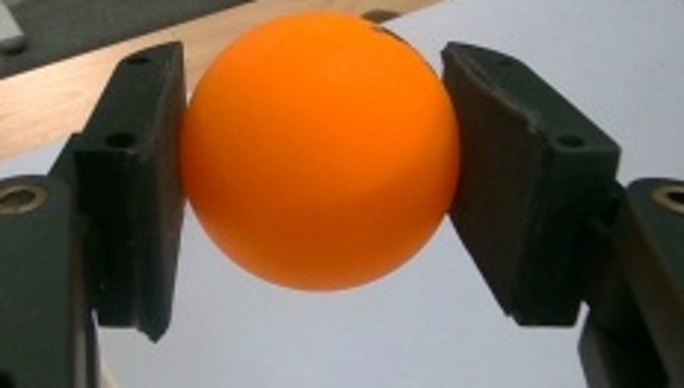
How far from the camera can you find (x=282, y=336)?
315 millimetres

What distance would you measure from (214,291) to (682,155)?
0.332m

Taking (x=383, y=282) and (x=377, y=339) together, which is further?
(x=383, y=282)

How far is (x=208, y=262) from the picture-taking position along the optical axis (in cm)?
33.5

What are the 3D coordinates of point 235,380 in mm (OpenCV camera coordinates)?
(-49, 85, 295)

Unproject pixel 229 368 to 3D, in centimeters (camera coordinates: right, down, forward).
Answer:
(-5.3, 8.1, 29.9)

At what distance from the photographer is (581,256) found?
0.087 meters

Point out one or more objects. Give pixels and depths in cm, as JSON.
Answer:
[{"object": "ball", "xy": [318, 146], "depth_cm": 8.9}]

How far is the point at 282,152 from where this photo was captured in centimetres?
8.9

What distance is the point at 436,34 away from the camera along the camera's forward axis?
0.516 metres

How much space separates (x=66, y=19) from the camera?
62.04 inches

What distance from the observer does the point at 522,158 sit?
8.7 centimetres

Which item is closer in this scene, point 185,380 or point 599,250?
point 599,250

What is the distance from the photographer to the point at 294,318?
322 millimetres

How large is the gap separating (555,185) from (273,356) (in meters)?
0.243

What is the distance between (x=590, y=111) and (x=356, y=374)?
0.918 ft

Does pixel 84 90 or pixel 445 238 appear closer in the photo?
pixel 445 238

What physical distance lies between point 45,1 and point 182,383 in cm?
162.4
